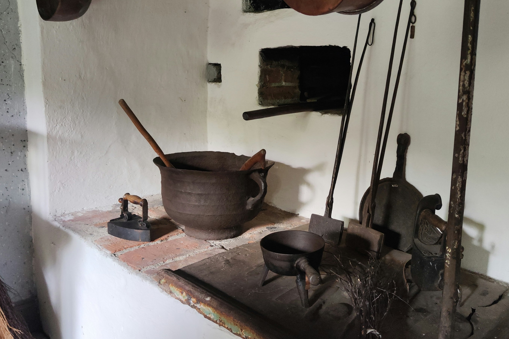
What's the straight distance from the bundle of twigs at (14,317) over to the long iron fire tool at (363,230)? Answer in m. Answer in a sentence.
It comes to 1.36 m.
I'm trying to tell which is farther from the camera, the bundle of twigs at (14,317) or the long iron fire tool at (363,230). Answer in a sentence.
It would be the bundle of twigs.
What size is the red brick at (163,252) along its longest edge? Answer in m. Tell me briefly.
Somewhere around 0.30 m.
